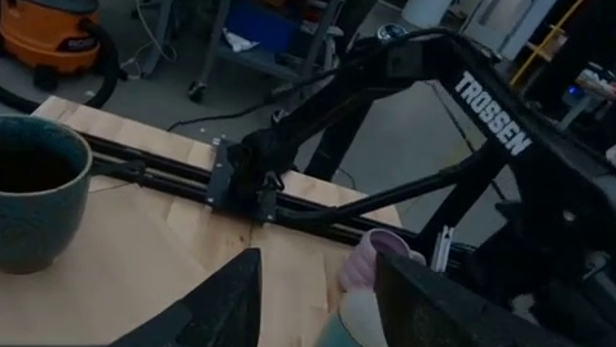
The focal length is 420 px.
How much greater is the camera distance to the surface at (135,218) than to the surface at (114,282)? Answer in centimeters.
Answer: Along the optical axis, the surface at (135,218) is offset behind the surface at (114,282) by 7.2 centimeters.
Depth to the surface at (551,122), please. Answer in centimeters.
Answer: The estimated depth of the surface at (551,122) from the camera is 38.6 centimeters.
What's the distance between the surface at (551,122) and the surface at (114,282)? Answer in centimeters.
Answer: The direct distance between the surface at (551,122) and the surface at (114,282) works out to 42.5 centimeters.
